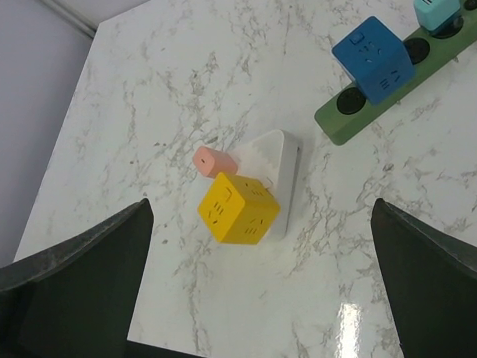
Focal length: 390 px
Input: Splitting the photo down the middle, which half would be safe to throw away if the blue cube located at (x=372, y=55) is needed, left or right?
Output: left
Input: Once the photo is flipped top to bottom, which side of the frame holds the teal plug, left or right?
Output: right
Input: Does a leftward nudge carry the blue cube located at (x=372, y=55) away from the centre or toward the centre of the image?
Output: toward the centre
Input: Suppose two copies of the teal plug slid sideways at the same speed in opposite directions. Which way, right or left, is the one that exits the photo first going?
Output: right
